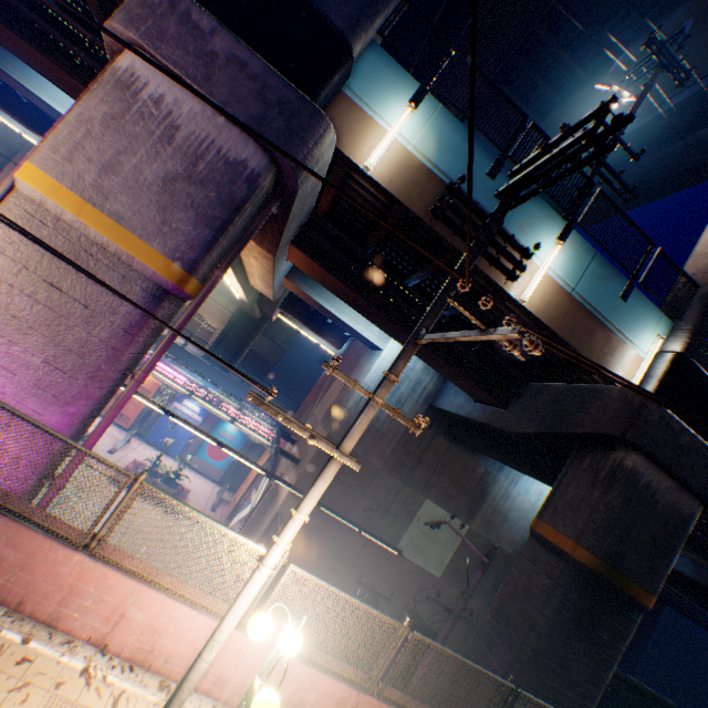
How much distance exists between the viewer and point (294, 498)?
54.5 ft

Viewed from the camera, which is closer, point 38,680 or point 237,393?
point 38,680

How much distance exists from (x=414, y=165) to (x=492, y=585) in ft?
68.6

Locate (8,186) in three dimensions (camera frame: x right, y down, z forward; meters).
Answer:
(-6.19, -3.00, 6.34)

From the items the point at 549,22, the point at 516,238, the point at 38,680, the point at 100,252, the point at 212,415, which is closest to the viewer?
the point at 38,680

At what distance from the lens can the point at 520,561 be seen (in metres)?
9.68

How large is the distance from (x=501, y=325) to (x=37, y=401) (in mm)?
11485

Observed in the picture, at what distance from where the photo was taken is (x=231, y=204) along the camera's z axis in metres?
6.81

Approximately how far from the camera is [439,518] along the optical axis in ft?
60.0

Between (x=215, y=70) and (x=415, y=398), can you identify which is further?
(x=415, y=398)

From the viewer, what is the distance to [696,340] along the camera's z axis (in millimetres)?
9531

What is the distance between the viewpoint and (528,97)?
2134cm

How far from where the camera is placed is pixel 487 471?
18875 mm

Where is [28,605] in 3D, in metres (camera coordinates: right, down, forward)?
(-4.37, 3.37, 4.75)

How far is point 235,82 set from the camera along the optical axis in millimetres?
6664

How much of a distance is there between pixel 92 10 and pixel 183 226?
7280mm

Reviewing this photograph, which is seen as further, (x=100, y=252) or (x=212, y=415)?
(x=212, y=415)

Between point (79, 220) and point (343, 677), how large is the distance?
8.88 meters

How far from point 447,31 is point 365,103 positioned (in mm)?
16329

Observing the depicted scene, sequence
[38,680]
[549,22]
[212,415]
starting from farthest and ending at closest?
[212,415] → [549,22] → [38,680]

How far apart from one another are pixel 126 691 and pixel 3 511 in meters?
2.88

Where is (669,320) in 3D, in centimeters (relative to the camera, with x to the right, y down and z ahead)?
(903, -97, 1012)

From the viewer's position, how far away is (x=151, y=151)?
21.1 ft
